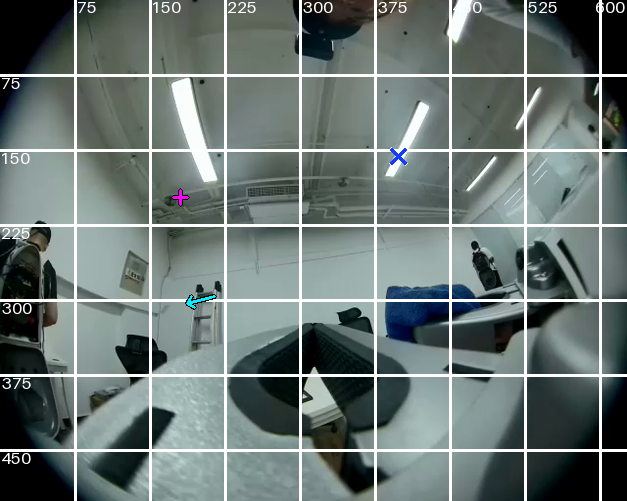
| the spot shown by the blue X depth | 1.81 metres |
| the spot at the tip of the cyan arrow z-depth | 2.01 metres |
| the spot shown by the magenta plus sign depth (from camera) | 1.91 metres |
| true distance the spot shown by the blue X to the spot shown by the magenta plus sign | 3.55 metres |
